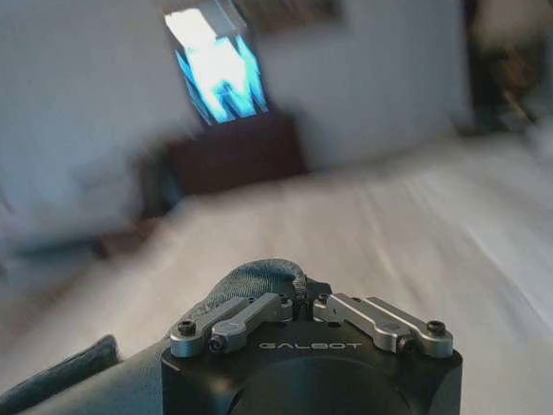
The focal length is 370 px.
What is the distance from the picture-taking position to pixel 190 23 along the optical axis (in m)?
3.24

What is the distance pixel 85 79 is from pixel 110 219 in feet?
4.61

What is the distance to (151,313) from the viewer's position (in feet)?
3.36

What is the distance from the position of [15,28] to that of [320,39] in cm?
278.0

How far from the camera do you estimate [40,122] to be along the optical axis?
3.65m

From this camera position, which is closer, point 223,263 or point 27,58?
point 223,263

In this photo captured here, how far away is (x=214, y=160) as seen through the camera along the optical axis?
10.464ft

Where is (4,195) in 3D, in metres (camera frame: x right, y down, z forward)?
(-2.895, -0.131, 3.940)

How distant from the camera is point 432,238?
104.1cm

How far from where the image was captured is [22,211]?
3531mm

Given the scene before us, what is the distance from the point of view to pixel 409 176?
156.3 cm

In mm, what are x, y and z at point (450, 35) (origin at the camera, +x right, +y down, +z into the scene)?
(1507, -1488, 3159)

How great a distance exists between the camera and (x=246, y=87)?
340.0 centimetres

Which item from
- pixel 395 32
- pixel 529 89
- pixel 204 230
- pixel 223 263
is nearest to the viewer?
pixel 223 263

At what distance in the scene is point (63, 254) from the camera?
363.3 centimetres

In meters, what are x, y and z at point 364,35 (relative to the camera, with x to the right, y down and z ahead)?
(0.767, -1.502, 3.208)

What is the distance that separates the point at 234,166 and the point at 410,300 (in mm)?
2544

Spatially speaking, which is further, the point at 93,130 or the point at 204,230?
the point at 93,130

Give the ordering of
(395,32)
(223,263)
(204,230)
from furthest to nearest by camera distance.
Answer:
1. (395,32)
2. (204,230)
3. (223,263)

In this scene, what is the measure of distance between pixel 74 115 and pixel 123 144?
54.1cm

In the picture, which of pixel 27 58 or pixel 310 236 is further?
pixel 27 58

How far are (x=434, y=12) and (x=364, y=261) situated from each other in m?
2.97

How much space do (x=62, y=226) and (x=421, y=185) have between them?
3.02 m
